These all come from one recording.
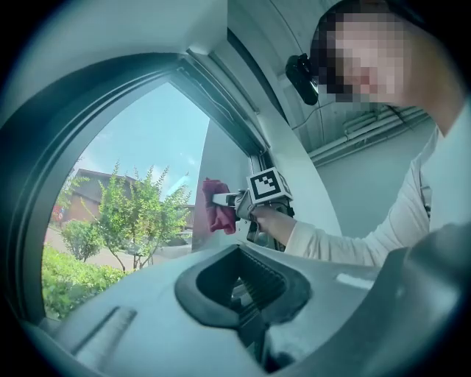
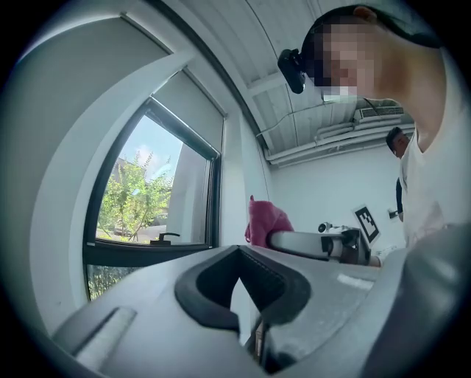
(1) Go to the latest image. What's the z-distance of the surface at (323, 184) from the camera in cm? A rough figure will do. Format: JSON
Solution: {"answer_cm": 181}
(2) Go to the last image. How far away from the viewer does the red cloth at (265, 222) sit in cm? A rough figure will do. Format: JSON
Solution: {"answer_cm": 14}
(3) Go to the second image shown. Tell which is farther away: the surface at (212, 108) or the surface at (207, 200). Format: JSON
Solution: {"answer": "surface at (212, 108)"}
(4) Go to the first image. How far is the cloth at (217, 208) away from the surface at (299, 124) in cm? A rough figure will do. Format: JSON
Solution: {"answer_cm": 185}
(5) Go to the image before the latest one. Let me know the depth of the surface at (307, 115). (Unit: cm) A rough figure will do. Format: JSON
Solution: {"answer_cm": 138}
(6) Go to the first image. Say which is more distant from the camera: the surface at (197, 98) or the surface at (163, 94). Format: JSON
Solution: {"answer": "surface at (197, 98)"}
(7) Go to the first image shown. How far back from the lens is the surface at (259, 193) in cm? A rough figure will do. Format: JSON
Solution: {"answer_cm": 21}
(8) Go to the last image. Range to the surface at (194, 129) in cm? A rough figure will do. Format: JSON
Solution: {"answer_cm": 77}
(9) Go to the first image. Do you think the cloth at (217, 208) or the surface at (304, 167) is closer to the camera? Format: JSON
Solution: {"answer": "cloth at (217, 208)"}
